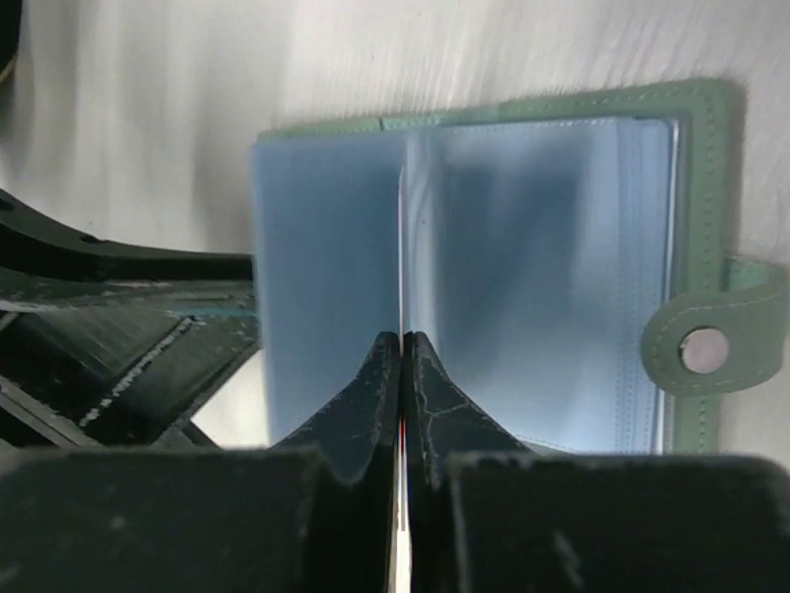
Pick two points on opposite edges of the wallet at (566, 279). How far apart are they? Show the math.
True size: about 14.5 cm
Edges: (259, 312), (752, 260)
Size in pixels = sqrt((752 - 259)^2 + (312 - 260)^2) = 496 px
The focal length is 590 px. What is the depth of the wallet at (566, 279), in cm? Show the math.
Distance from the camera = focal length * true size / size in pixels = 590 * 14.5 / 496 = 17.2 cm
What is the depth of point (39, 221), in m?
0.21
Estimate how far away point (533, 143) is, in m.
0.16
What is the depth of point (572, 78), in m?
0.16
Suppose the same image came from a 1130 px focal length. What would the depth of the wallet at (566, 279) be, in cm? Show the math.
Distance from the camera = focal length * true size / size in pixels = 1130 * 14.5 / 496 = 33.0 cm
